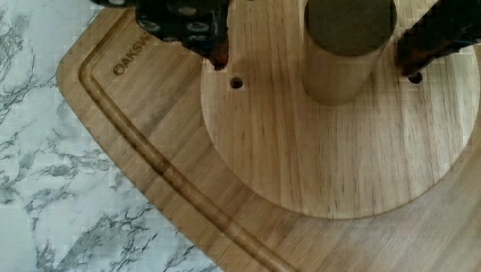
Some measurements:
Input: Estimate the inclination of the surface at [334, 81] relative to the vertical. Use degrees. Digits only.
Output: 1
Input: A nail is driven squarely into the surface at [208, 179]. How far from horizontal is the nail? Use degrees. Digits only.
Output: 89
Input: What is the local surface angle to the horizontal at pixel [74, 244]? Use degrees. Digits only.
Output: 0
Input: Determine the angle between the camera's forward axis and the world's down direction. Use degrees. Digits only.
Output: 15
